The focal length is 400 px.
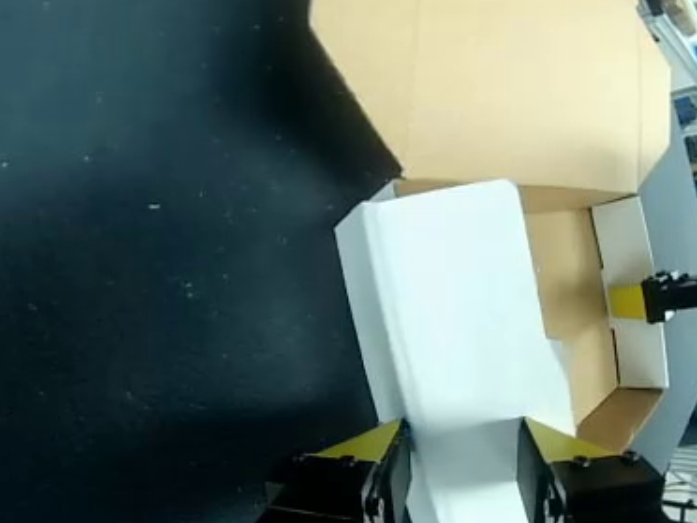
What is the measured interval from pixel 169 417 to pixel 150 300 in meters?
0.035

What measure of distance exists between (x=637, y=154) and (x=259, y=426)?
0.244 meters

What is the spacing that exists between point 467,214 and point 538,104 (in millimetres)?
67

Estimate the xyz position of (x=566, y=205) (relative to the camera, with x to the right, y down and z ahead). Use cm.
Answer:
(12.3, -3.4, 20.0)

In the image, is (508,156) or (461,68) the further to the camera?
(508,156)

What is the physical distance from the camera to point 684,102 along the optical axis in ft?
8.207

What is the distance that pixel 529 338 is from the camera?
10.4cm

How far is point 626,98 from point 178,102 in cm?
21.7

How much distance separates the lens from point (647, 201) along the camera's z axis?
306 millimetres

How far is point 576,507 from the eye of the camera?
0.181 ft

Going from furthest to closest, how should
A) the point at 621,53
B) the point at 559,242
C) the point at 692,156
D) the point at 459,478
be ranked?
the point at 692,156 > the point at 559,242 > the point at 621,53 > the point at 459,478

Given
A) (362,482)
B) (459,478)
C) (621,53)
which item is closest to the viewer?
(362,482)

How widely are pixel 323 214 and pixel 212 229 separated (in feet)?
0.134

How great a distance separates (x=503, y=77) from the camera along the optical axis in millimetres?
121

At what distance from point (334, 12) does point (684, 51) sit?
1615 mm

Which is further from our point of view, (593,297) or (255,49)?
(593,297)

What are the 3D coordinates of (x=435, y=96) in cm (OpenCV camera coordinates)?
(2.3, -5.0, 10.9)

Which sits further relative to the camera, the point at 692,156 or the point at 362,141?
the point at 692,156

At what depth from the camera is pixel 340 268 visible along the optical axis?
0.143m

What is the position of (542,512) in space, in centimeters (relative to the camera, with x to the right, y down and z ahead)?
(4.2, 6.1, 7.2)

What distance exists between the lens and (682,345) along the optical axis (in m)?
0.325

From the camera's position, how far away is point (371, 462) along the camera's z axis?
0.274ft

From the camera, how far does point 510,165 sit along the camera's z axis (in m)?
0.134
